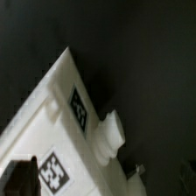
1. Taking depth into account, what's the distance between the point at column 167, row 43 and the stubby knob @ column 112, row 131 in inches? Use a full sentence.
Between the point at column 167, row 43 and the stubby knob @ column 112, row 131, the distance is 3.0 inches.
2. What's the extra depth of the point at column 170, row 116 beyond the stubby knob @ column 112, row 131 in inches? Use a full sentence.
The extra depth of the point at column 170, row 116 over the stubby knob @ column 112, row 131 is 1.4 inches.
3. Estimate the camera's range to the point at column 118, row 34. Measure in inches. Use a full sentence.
The depth of the point at column 118, row 34 is 5.5 inches.
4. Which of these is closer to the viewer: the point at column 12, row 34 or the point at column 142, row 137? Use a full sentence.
The point at column 12, row 34 and the point at column 142, row 137 differ in depth, and the closer of them is the point at column 12, row 34.
